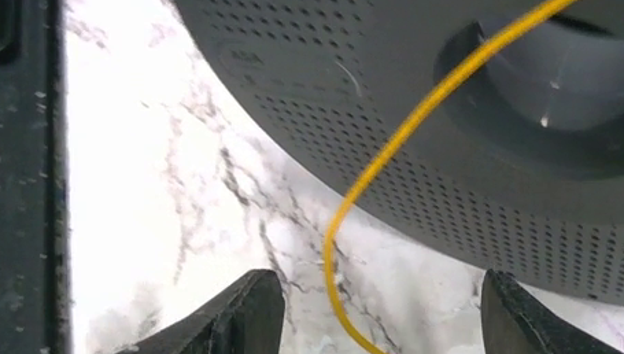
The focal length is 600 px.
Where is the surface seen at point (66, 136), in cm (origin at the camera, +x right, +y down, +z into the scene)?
(-10.6, -1.7, 27.9)

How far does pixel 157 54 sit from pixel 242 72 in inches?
5.60

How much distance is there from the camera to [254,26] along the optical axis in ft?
0.484

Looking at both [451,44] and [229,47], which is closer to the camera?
[451,44]

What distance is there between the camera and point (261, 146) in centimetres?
26.0

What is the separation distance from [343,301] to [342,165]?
2.31 inches

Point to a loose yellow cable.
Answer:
(384,152)

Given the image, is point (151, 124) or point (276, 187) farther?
point (151, 124)

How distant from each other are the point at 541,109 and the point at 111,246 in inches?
6.92

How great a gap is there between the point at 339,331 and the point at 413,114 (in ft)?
0.330

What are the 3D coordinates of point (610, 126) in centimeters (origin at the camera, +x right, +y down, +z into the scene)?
(6.9, -1.2, 13.0)

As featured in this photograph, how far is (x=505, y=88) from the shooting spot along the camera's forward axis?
0.139 m

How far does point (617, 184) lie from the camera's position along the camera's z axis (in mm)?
129

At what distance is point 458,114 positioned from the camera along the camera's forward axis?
0.141 m

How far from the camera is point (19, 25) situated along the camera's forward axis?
12.47 inches

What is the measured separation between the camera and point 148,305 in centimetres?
22.9

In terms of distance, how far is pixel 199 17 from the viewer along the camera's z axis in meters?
0.157

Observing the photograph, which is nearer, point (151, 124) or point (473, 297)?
point (473, 297)
